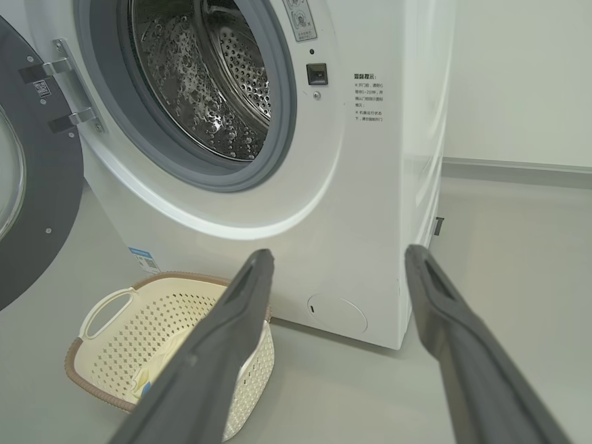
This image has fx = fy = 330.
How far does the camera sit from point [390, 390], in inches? 20.6
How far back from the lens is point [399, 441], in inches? 18.2
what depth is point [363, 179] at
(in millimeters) 371
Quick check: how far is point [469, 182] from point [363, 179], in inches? 29.2
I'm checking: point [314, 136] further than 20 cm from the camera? Yes
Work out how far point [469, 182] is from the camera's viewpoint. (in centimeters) 96.0
